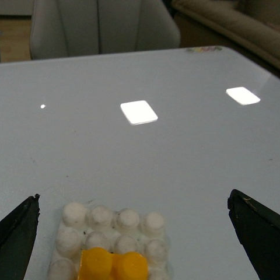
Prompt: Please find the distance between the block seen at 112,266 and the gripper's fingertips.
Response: The fingertips are 12.9 cm from the block seen at 112,266.

